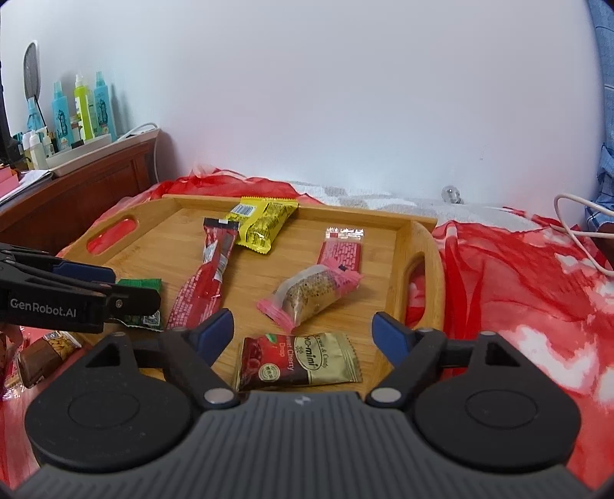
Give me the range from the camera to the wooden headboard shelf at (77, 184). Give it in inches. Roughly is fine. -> 16 in
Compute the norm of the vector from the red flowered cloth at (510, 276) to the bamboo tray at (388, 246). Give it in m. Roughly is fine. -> 0.13 m
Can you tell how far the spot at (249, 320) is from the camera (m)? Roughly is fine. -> 0.20 m
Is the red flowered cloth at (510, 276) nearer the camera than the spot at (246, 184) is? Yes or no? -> yes
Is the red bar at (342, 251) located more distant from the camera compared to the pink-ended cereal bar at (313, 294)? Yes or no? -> yes
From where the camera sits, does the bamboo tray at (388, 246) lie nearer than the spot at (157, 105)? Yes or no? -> yes
